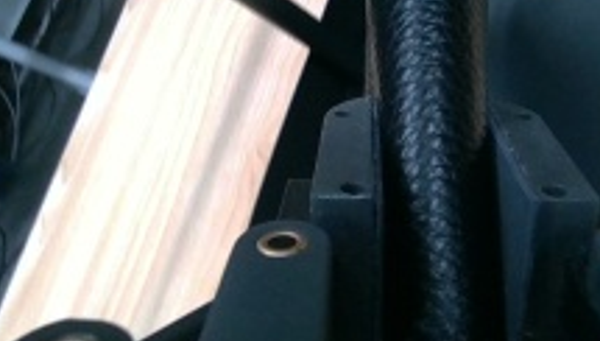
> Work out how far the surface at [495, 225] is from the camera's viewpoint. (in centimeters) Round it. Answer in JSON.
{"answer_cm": 9}
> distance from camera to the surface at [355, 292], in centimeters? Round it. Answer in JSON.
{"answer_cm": 8}
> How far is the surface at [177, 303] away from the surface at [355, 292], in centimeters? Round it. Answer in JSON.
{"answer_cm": 24}
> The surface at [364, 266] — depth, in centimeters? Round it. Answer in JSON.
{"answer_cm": 8}
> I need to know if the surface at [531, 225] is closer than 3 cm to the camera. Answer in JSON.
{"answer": false}
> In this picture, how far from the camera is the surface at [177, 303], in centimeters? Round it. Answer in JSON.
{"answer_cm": 31}
